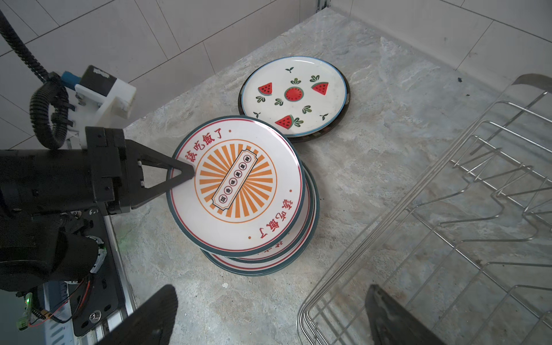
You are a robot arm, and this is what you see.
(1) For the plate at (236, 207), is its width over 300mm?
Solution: no
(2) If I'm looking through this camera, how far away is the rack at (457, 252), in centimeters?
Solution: 26.6cm
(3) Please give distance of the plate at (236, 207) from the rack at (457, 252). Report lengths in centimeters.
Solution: 30.9cm
